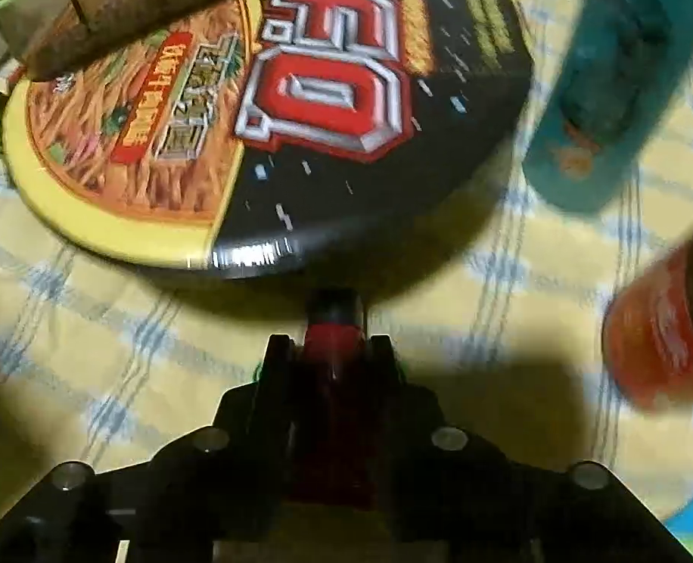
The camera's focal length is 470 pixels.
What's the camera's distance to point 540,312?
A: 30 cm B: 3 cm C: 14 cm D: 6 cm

C

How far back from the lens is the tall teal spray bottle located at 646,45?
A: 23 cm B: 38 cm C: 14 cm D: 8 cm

D

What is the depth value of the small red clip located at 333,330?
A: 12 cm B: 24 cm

A

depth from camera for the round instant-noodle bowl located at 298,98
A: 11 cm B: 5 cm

A

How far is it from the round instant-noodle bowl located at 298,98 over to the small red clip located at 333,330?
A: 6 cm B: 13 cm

A

